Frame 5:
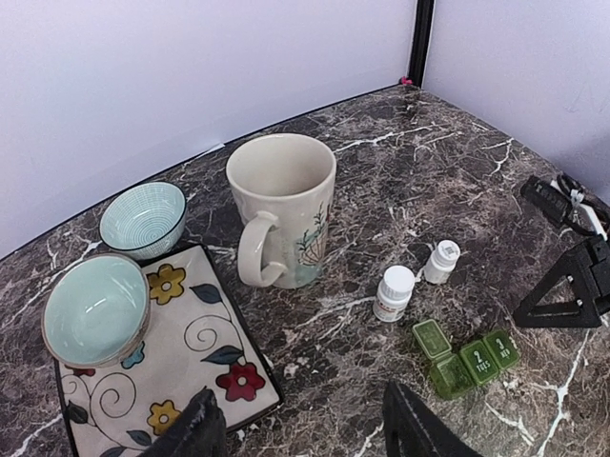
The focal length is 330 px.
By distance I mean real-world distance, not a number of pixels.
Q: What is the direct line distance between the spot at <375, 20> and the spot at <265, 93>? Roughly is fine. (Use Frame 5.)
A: 30 cm
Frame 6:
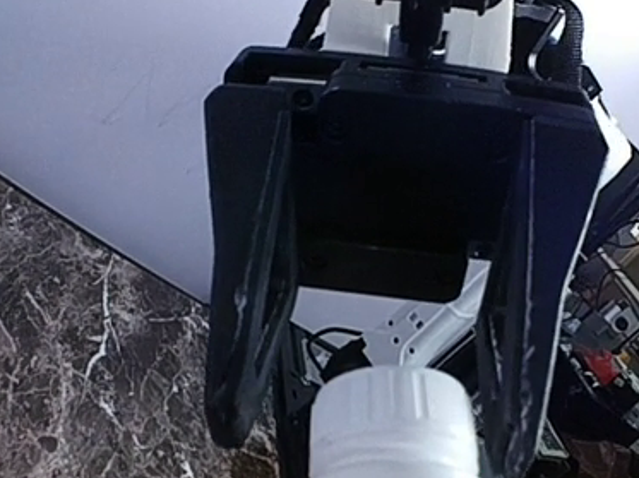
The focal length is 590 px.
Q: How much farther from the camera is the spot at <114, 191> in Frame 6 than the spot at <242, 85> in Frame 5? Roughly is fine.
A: 19 cm
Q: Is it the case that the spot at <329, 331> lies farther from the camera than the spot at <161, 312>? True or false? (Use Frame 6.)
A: True
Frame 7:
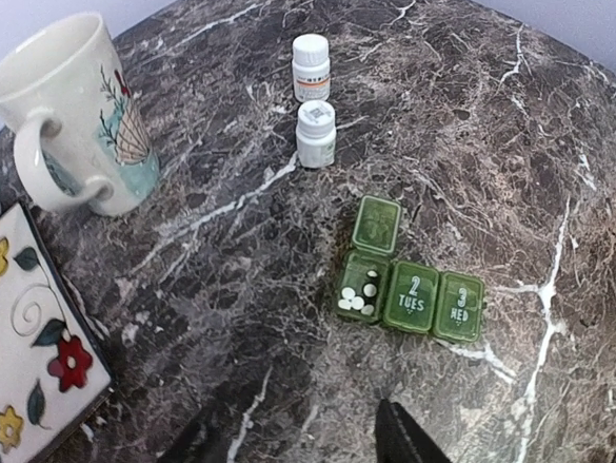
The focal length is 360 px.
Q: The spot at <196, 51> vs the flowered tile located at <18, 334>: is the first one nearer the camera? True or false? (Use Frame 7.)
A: False
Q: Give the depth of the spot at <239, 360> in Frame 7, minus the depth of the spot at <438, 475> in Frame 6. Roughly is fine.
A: 13 cm
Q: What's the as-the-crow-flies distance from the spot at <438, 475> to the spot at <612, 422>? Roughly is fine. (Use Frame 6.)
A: 391 cm
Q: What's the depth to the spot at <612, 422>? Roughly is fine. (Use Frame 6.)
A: 333 cm
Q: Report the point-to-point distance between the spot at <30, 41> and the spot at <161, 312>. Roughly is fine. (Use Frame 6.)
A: 35 cm
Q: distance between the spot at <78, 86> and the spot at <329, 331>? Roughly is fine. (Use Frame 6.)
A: 49 cm
